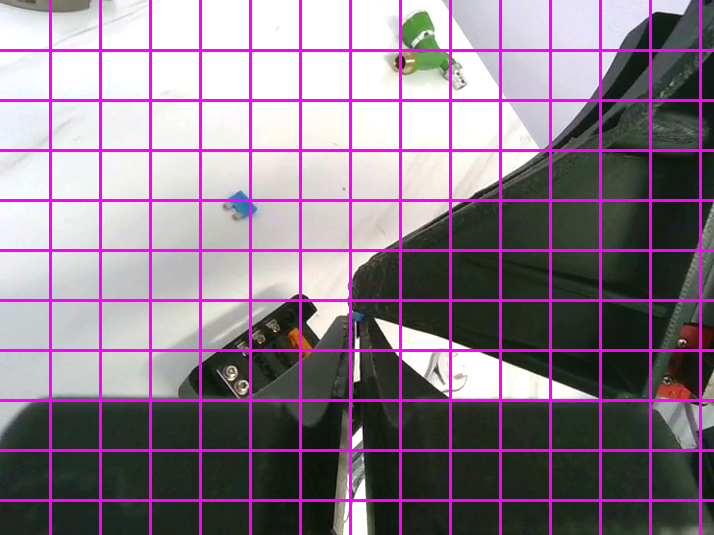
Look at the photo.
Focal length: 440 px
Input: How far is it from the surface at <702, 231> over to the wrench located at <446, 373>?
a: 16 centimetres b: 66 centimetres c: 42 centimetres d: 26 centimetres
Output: d
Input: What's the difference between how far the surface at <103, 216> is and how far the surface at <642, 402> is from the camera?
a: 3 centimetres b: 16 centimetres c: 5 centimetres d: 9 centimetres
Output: b
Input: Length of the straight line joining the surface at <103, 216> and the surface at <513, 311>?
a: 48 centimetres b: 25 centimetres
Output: b
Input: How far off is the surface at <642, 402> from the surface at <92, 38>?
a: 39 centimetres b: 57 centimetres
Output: a
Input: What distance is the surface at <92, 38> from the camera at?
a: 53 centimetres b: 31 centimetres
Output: b
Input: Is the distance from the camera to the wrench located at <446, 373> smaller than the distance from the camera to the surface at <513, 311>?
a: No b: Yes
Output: a
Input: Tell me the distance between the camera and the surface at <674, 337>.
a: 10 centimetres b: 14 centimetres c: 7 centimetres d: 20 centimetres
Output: a
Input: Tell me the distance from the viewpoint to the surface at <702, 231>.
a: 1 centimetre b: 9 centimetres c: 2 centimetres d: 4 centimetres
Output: b
